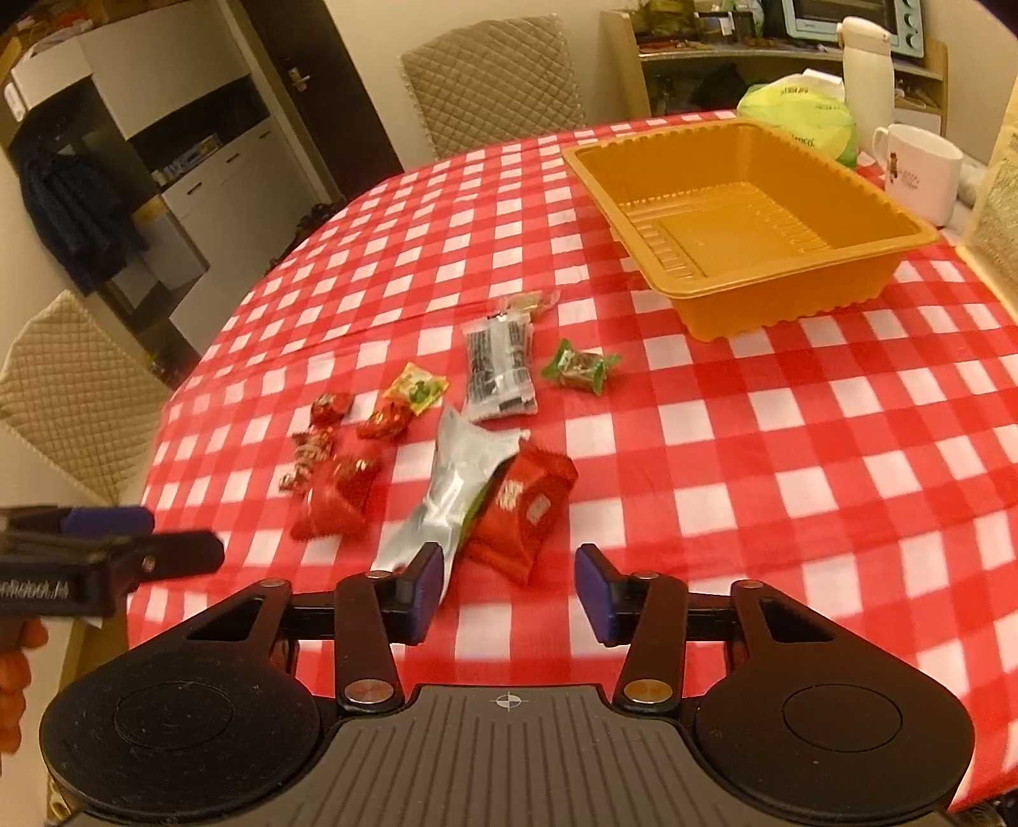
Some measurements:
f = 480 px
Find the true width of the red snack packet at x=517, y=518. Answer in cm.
I'd put it at 3.4 centimeters.
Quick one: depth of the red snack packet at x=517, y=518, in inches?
8.7 inches from the camera.
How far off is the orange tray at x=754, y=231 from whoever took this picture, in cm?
The depth is 34.2 centimeters.
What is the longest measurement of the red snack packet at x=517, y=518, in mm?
close to 64 millimeters
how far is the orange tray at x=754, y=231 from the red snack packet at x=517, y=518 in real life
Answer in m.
Straight line: 0.324 meters.
